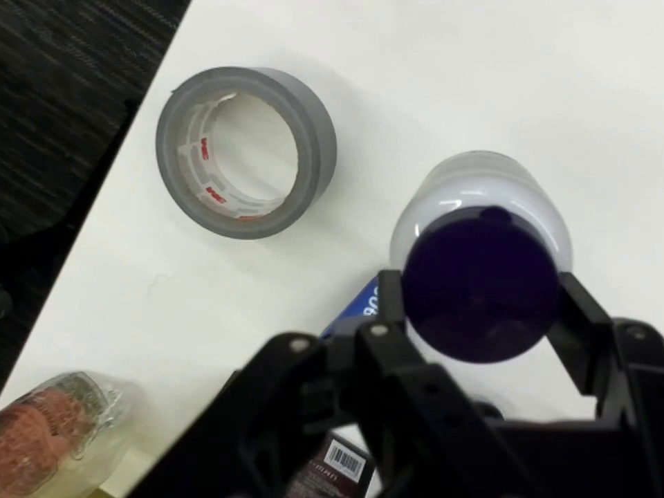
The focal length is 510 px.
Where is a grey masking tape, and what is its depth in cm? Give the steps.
Location: (242, 216)
Edge pixels: (246, 68), (246, 238)
Size in the image = 238 - 68 = 170 px
Real size ≈ 10.1 cm
Distance from the camera = focal length × real size / size in the image = 510 × 10.1 / 170 = 30.3 cm
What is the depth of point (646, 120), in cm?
31.8
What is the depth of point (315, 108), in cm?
31.0
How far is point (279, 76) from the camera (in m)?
0.302
